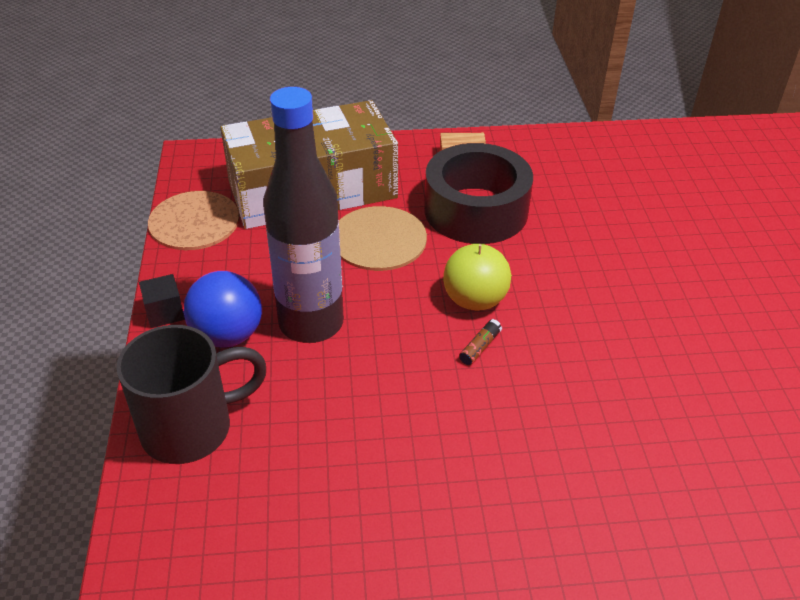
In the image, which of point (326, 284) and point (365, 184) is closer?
point (326, 284)

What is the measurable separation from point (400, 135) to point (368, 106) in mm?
95

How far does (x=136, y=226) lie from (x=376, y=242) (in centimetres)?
111.1

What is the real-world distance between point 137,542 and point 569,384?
369mm

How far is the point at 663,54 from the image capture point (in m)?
2.382

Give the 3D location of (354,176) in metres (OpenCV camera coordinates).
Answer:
(-0.047, -0.126, 0.882)

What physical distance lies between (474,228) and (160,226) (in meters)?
0.319

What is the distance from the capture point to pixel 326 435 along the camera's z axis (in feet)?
2.286

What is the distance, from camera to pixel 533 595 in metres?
0.600

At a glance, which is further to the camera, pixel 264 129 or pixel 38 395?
pixel 38 395

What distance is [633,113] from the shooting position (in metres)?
2.164

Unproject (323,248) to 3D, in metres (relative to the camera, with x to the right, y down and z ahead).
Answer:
(-0.062, -0.042, 0.700)

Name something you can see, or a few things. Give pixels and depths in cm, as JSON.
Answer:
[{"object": "ball", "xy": [223, 308], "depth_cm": 71.9}, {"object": "mug", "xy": [191, 409], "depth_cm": 63.8}]

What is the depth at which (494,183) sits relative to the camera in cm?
92.2

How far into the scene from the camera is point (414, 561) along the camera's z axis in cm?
61.8

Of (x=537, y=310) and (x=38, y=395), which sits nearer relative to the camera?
(x=537, y=310)

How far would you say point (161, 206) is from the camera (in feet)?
2.959

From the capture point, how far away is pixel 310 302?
734 mm
